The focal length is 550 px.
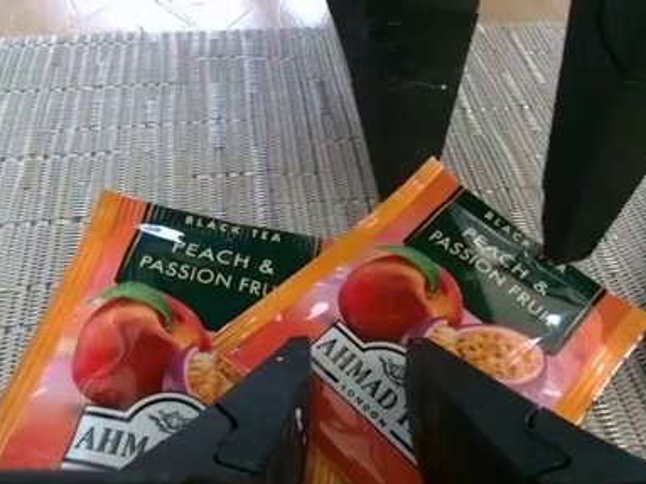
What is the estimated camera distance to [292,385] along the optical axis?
0.266ft

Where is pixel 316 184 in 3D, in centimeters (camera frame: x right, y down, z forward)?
(-0.2, -1.6, 15.5)

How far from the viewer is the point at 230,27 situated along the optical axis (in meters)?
0.201

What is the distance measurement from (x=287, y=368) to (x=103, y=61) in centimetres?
14.4

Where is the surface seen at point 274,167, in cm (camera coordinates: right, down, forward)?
(-1.4, -2.1, 15.8)

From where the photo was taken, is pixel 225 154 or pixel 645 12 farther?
pixel 225 154

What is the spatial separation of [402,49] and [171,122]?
0.243 feet

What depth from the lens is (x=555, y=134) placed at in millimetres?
95

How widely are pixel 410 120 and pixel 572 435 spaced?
9.0 centimetres

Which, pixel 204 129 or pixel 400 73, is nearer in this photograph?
pixel 400 73

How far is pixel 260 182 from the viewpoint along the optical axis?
154mm

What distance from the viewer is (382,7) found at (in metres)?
0.132

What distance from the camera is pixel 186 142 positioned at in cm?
16.3

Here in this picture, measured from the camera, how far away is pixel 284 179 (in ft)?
0.510

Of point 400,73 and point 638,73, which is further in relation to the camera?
point 400,73

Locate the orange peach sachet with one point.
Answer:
(476,322)

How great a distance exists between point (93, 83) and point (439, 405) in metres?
0.152

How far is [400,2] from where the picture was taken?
13.5cm
